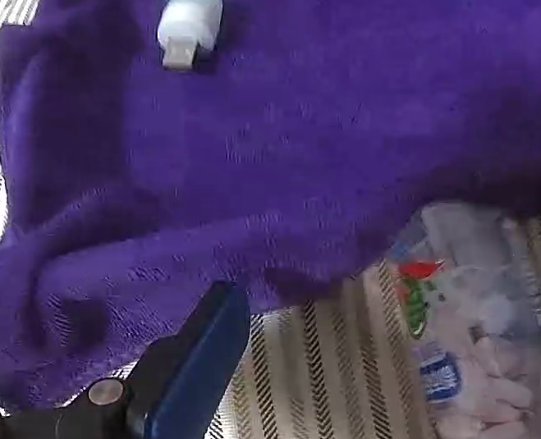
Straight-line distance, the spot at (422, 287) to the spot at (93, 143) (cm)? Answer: About 12.1 centimetres.
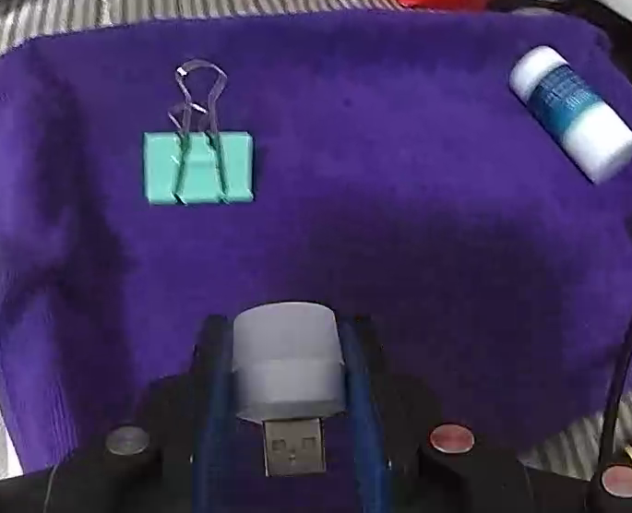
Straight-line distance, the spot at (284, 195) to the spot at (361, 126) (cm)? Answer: About 6.0 centimetres.
